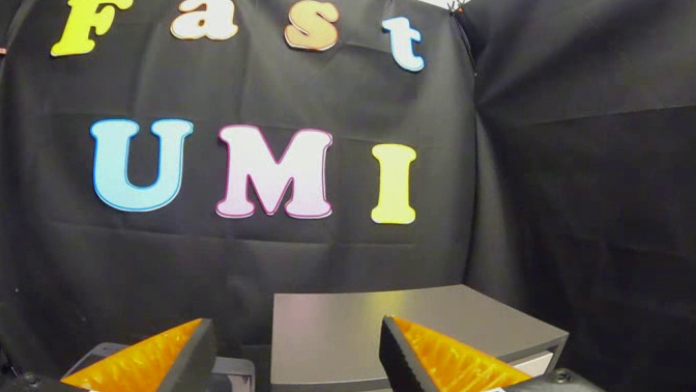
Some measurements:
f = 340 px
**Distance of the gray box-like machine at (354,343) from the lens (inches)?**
15.0 in.

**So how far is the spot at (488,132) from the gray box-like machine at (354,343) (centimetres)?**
101.7 cm.

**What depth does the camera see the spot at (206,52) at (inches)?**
37.2 in.

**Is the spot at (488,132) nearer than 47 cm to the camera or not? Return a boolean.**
False

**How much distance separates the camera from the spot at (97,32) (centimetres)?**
80.8 cm.

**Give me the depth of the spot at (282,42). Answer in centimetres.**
103.1 cm.

